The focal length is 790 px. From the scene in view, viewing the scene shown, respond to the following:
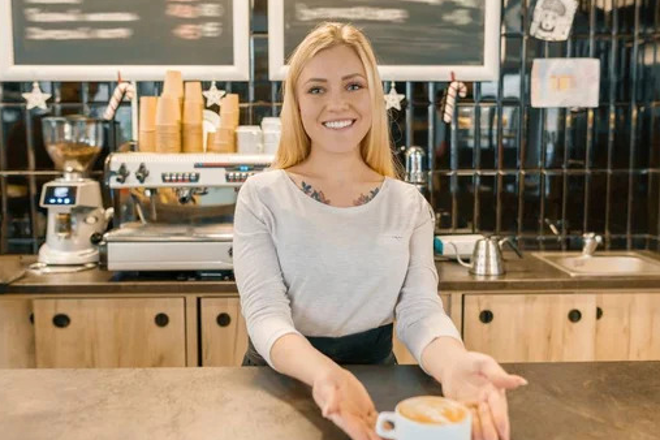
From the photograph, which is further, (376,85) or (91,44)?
(91,44)

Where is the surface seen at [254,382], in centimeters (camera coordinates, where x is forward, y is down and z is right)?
(128, 26, -12)

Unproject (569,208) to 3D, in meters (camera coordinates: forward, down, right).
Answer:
(3.30, -0.05, 1.01)

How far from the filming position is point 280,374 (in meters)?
1.32

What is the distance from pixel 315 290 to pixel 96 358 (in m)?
1.38

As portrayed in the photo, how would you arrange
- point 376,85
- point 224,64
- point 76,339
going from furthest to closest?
1. point 224,64
2. point 76,339
3. point 376,85

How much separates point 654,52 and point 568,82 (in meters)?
0.34

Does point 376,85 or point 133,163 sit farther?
point 133,163

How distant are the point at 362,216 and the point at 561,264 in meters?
1.66

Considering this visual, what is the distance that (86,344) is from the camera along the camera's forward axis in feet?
8.61

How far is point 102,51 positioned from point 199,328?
1200mm

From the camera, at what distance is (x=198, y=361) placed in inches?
104

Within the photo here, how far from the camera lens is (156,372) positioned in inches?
52.3

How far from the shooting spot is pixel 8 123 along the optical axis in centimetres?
314

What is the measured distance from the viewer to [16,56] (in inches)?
121

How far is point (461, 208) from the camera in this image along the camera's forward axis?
3.27 meters

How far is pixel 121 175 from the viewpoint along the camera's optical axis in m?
2.65

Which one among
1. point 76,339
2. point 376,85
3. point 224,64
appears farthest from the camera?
point 224,64

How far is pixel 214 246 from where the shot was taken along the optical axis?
2.66 meters

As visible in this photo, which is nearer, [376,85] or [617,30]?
[376,85]

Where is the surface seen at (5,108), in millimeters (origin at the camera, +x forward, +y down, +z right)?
(3127, -437, -1275)

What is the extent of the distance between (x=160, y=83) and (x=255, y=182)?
1.68 m

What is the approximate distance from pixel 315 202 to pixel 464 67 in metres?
1.80
